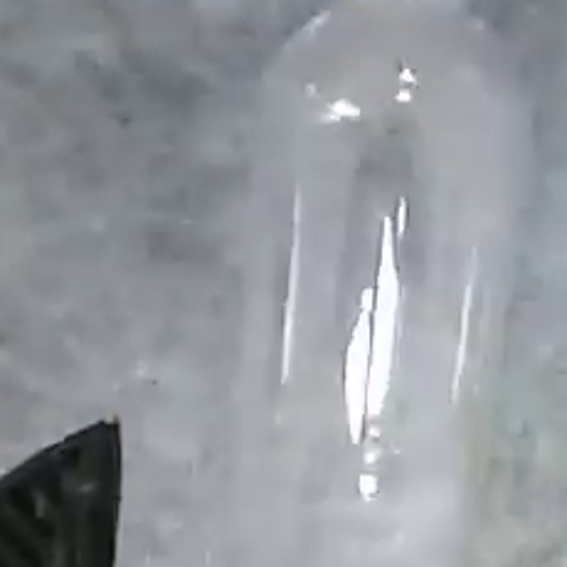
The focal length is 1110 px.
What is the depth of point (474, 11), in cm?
19.0
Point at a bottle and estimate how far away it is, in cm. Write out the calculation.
Pixel: (395, 136)
Edge pixels: (248, 253), (508, 281)
Span in the image = sqrt((508 - 248)^2 + (281 - 253)^2) = 262 px
Physical span: about 5.0 cm
Distance = focal length * physical span / span in the image = 1110 * 5.0 / 262 = 21.2 cm
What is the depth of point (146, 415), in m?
0.205
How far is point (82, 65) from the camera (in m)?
0.183
